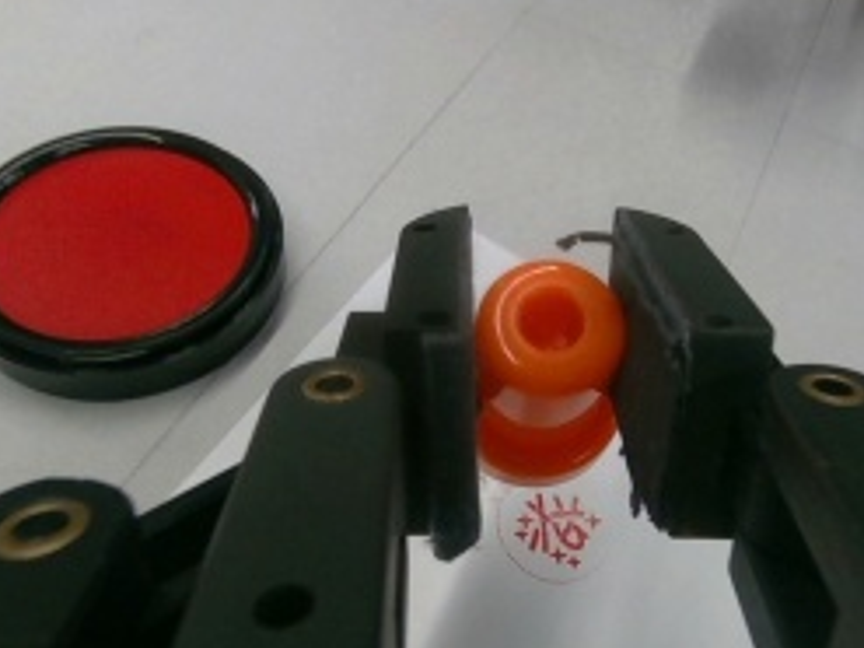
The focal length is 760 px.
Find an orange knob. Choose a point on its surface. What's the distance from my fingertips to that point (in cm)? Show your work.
Where the fingertips would meet: at (523, 314), depth ≈ 10.8 cm
Orange knob: at (547, 324), depth ≈ 10.3 cm
Ahead = object depth - fingertip depth = 10.3 - 10.8 = -0.5 cm
Right of the fingertips ≈ 0.3 cm
Down from the fingertips ≈ 0.1 cm
Total distance = sqrt(ahead^2 + right^2 + down^2) = sqrt((-0.5)^2 + 0.3^2 + 0.1^2) = 0.6 cm
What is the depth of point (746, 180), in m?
0.222
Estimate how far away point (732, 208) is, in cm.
21.5
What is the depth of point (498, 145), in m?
0.215
